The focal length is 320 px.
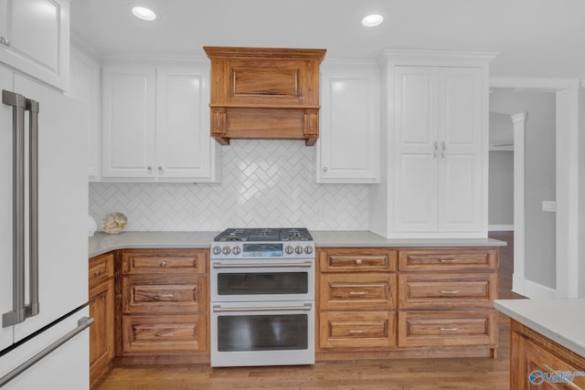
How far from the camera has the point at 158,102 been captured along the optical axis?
2666 mm

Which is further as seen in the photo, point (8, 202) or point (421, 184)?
point (421, 184)

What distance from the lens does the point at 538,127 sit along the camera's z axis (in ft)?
12.5

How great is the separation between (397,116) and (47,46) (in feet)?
7.49

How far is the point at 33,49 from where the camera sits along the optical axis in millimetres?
1349

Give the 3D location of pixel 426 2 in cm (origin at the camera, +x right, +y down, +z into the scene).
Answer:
(81, -117, 193)

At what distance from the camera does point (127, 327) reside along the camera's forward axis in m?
2.35

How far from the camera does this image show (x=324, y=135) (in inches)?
107

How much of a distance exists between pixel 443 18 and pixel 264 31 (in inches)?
47.9

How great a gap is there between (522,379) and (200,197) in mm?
2628

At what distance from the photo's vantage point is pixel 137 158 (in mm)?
2682

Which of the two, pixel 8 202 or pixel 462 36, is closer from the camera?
pixel 8 202

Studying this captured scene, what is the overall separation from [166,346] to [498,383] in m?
2.37

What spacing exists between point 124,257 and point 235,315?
36.4 inches

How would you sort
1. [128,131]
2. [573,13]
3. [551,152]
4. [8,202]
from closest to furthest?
[8,202], [573,13], [128,131], [551,152]

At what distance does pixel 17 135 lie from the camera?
106 cm

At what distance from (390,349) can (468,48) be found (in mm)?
2442

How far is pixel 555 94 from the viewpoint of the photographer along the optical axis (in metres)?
3.52

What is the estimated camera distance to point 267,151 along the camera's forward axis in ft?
9.98

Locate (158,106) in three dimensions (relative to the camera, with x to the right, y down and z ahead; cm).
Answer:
(-112, -74, 266)

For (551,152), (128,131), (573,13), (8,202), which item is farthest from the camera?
(551,152)

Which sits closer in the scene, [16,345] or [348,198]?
[16,345]

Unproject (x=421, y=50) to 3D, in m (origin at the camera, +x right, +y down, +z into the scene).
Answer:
(1.04, -1.16, 2.56)
